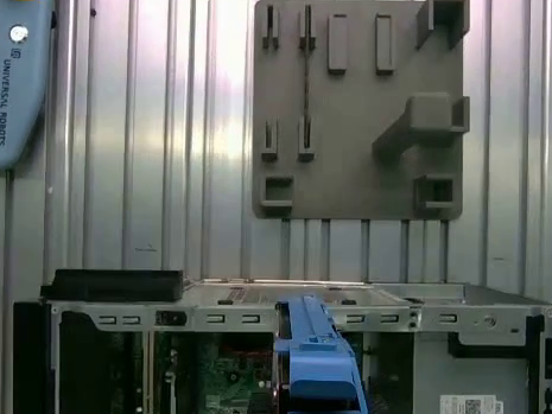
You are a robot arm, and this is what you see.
i need the depth for the grey power-supply box seen at [475, 408]
(Unit: inches) Roughly is fine.
12

Which has the larger depth value, the spot at pixel [5, 377] or the spot at pixel [480, 348]?
spot at pixel [5, 377]

Find the distance between the grey power-supply box seen at [475, 408] and the spot at pixel [338, 317]. (Unit: inches) Roughly is fine.
5

Compare the spot at pixel [86, 367] with the spot at pixel [494, 278]: which one is closer to the camera?
spot at pixel [86, 367]

From where the camera stands, is the spot at pixel [394, 233] or the spot at pixel [338, 317] closer?
spot at pixel [338, 317]

Taking 9 inches as the threshold, is the spot at pixel [2, 110] beyond it from the camera? (Y/N)
Y

